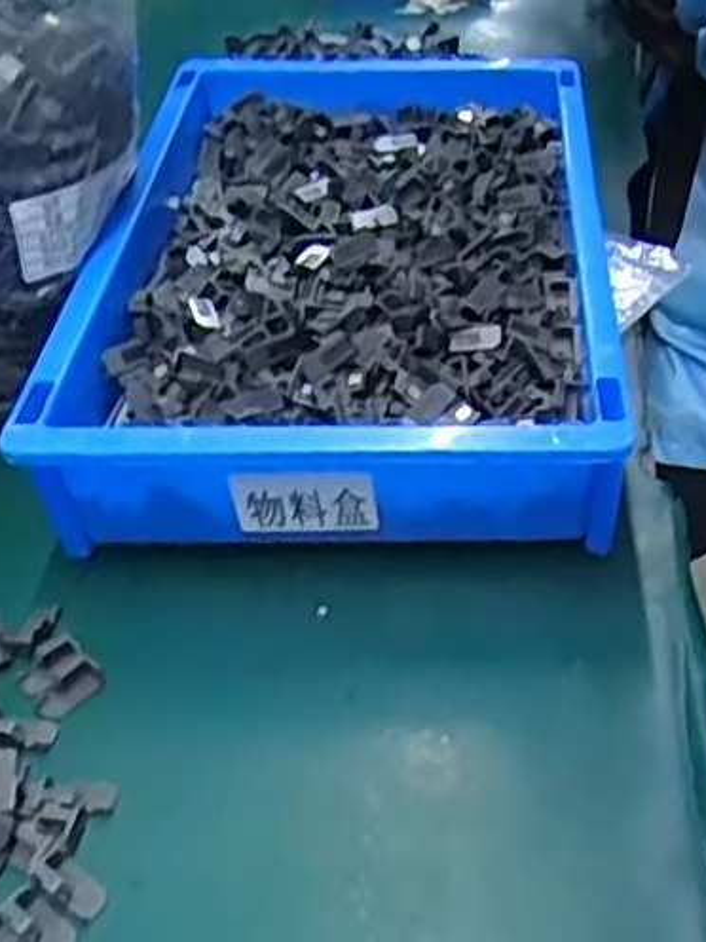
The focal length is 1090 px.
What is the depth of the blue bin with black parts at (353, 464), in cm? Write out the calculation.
Endpoints: (0, 444), (634, 444)
Actual size ~ 28.8 cm
Apparent size = 634 - 0 = 634 px
Depth = focal length * actual size / apparent size = 1090 * 28.8 / 634 = 49.5 cm
